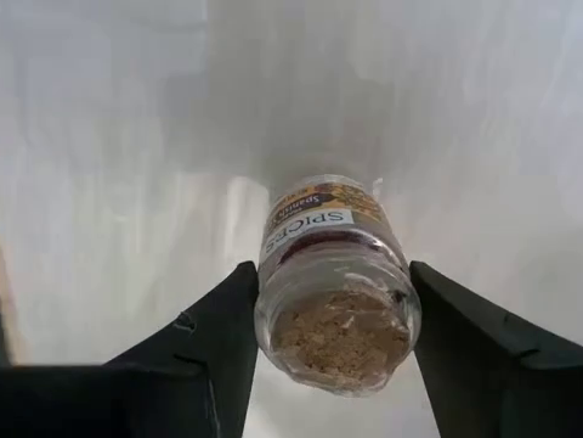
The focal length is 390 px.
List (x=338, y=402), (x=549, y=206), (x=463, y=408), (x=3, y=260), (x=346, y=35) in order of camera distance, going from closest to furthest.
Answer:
(x=463, y=408) < (x=346, y=35) < (x=549, y=206) < (x=3, y=260) < (x=338, y=402)

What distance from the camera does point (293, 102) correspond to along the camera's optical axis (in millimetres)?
132

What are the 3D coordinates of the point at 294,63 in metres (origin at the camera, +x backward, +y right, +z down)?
(-0.126, 0.001, -0.050)

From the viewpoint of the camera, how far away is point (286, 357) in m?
0.084

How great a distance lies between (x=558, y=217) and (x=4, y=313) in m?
0.234

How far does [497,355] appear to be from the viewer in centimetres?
6.2

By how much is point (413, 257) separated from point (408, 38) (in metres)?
0.080

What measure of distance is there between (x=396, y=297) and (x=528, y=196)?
9.4cm

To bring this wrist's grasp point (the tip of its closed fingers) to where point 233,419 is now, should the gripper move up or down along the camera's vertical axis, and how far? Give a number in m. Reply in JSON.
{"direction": "down", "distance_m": 0.020}

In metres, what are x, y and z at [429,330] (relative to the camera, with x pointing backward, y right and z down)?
(-0.087, 0.031, 0.025)

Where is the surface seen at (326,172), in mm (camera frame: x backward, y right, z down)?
(-141, 13, -17)

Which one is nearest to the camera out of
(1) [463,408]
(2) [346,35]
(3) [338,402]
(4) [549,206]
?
(1) [463,408]

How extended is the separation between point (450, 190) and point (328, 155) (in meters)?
0.047

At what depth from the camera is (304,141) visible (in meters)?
0.137

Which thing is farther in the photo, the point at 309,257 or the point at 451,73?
the point at 451,73

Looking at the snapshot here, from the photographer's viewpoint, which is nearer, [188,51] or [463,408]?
[463,408]

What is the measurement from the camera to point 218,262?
0.160m

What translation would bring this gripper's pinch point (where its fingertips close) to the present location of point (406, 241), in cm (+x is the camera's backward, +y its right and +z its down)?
(-4.4, 3.1, -1.0)

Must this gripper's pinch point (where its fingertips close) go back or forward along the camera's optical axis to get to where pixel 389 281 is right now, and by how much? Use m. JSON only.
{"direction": "back", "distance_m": 0.027}

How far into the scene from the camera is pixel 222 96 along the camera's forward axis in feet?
0.432

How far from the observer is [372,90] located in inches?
5.07

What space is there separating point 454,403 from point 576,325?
0.130 meters

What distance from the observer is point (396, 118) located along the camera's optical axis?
0.132 m

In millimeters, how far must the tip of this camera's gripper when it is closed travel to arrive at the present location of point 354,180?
38

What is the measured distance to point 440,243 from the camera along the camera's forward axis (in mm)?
152

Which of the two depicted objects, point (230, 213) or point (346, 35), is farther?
point (230, 213)

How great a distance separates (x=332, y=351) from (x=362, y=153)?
0.077 m
